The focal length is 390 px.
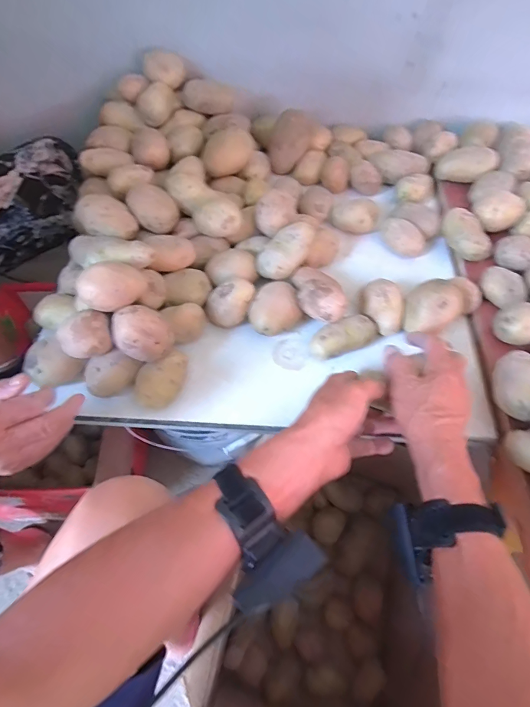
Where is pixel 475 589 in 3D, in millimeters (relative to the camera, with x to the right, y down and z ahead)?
(147, 165, 273)

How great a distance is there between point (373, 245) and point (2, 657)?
0.609 metres

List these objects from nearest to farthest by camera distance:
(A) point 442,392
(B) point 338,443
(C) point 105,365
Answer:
(B) point 338,443 → (A) point 442,392 → (C) point 105,365

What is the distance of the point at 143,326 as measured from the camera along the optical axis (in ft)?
1.435

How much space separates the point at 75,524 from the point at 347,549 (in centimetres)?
56.1

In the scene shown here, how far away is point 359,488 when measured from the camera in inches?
29.59

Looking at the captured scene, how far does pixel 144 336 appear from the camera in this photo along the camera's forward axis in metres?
0.439

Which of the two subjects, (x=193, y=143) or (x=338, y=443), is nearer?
(x=338, y=443)

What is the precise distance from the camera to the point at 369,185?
0.662m

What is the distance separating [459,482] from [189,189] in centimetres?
48.3

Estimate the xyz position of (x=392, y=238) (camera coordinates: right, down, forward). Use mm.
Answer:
(196, -177, 602)

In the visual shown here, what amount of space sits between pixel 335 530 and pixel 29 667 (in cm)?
61.7

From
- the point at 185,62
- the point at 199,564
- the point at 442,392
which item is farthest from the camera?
the point at 185,62

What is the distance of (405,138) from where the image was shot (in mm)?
703

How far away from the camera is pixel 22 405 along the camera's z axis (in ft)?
1.073

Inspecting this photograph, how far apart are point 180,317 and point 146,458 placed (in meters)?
0.409

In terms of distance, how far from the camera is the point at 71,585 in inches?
10.01

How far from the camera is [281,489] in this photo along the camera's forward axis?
0.315 metres

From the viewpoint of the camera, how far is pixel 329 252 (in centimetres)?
57.5

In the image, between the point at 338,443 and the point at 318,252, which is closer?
the point at 338,443

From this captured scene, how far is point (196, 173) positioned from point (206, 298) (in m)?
0.187

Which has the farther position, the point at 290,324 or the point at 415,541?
the point at 290,324

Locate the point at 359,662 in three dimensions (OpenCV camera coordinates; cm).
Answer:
(15.7, 51.2, 64.8)
